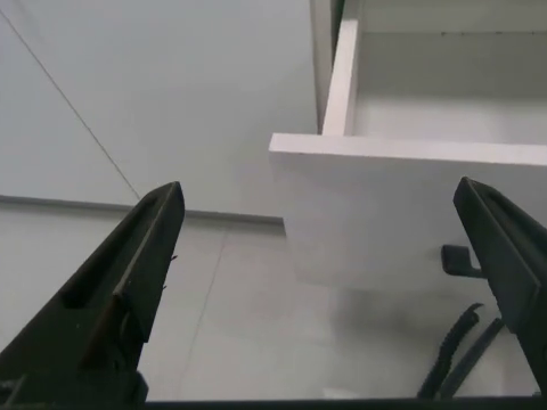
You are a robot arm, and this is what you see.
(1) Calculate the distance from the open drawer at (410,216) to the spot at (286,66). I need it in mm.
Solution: 279 millimeters
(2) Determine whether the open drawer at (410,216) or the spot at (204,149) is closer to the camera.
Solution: The open drawer at (410,216)
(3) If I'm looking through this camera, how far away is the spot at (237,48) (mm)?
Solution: 461 millimeters
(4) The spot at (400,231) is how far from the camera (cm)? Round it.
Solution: 30 centimeters
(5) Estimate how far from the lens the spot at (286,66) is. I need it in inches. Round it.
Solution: 18 inches
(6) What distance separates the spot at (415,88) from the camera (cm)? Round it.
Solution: 54 centimeters
